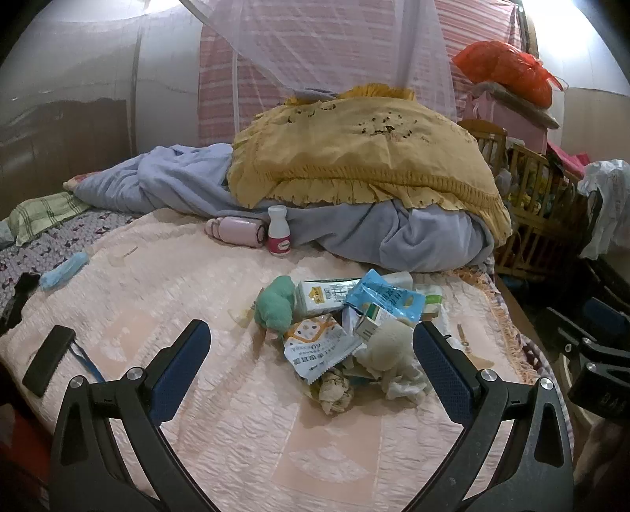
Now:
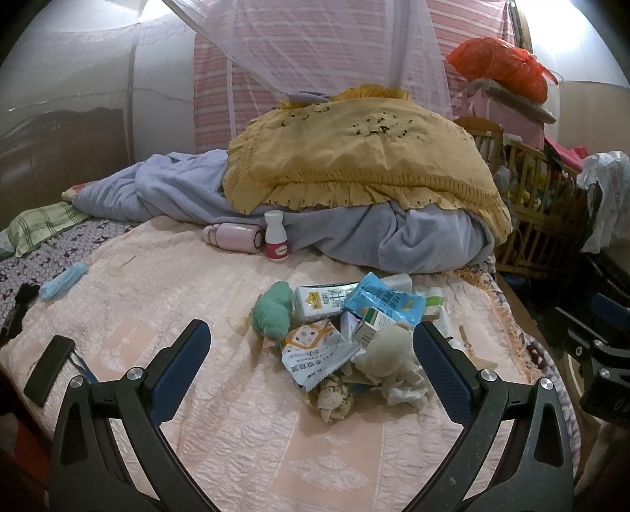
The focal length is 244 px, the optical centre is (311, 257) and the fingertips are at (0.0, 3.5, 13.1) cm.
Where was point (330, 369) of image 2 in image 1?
[331, 363]
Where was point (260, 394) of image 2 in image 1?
[261, 385]
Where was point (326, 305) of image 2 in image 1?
[328, 299]
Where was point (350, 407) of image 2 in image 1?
[350, 399]
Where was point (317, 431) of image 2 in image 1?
[317, 422]
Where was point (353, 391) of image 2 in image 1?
[353, 384]
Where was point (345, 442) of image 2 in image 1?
[345, 434]
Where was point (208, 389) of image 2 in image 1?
[210, 379]
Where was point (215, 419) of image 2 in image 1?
[216, 410]
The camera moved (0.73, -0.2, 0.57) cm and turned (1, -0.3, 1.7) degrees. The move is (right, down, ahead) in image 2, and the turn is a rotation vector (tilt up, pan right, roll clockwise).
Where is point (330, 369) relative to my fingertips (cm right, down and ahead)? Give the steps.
In image 1: (331, 363)
Lens distortion: small
Without the rotation = (331, 363) rotated by (-1, 0.3, -1.7) degrees = (336, 367)
Disparity in x = 336 - 330 = 6 px, too small to triangulate
Depth ≈ 23.7 cm
Right of the camera ≈ 1.9 cm
Down from the camera ≈ 11.9 cm
Offset = (right, down, depth) - fingertips = (1.9, 11.9, 23.7) - (0.0, 3.5, 13.1) = (1.9, 8.4, 10.6) cm
Between the fingers? no
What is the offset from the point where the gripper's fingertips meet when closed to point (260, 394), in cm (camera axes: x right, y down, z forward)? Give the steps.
In image 1: (261, 385)
Lens distortion: too large to triangulate
Depth ≈ 26.3 cm
Right of the camera ≈ -6.4 cm
Down from the camera ≈ 17.0 cm
Offset = (right, down, depth) - fingertips = (-6.4, 17.0, 26.3) - (0.0, 3.5, 13.1) = (-6.4, 13.5, 13.2) cm
Between the fingers? no
